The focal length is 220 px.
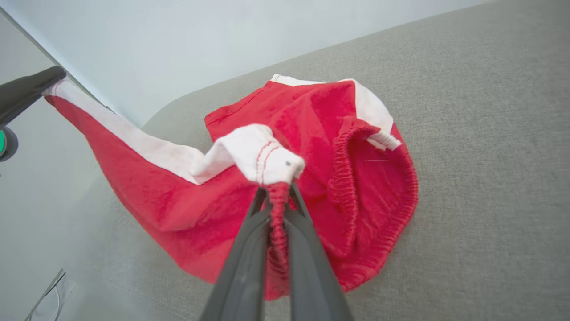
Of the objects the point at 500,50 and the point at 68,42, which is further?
the point at 68,42

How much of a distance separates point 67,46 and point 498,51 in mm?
1229

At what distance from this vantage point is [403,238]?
0.500 feet

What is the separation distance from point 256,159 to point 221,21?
0.657m

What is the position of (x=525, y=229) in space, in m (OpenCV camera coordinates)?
(0.147, 0.032, 0.125)

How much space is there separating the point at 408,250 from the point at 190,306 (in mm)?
189

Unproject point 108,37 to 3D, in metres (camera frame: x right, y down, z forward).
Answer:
(-0.593, -0.468, 0.704)

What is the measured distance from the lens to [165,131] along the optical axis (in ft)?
1.516

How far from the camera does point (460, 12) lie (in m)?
0.291

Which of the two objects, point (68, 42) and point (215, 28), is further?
point (68, 42)

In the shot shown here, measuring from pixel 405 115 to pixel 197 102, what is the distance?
43.1cm

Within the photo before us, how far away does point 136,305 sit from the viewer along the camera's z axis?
223 millimetres

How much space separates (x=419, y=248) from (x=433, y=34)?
0.940 feet

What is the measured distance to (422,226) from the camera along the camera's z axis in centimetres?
15.0

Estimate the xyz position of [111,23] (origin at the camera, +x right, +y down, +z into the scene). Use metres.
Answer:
(-0.553, -0.488, 0.664)

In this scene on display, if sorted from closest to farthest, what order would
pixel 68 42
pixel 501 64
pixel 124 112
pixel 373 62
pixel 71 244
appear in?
pixel 501 64, pixel 373 62, pixel 71 244, pixel 68 42, pixel 124 112

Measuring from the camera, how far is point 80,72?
85.8 centimetres

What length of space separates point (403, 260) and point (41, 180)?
994mm

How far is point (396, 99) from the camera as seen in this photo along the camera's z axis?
0.221 metres

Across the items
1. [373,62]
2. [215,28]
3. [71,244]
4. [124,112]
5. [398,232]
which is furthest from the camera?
[124,112]

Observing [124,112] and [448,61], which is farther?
[124,112]

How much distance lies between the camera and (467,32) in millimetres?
248

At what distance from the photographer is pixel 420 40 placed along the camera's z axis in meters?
0.277
